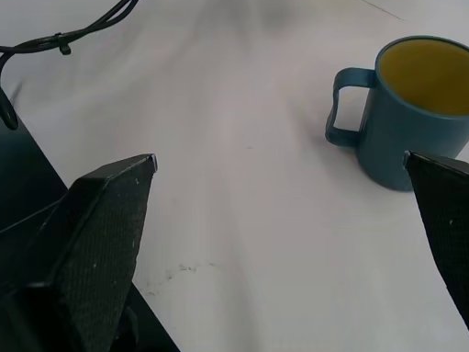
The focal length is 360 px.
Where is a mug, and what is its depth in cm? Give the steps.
Pixel: (453, 79)
Endpoints: (358, 159), (458, 43)
Size in the image = sqrt((458 - 358)**2 + (159 - 43)**2) = 153 px
True size ~ 11.1 cm
Depth = focal length * true size / size in the image = 360 * 11.1 / 153 = 26.1 cm
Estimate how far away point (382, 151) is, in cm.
25.9
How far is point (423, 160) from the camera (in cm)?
9.5
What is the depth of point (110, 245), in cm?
7.1
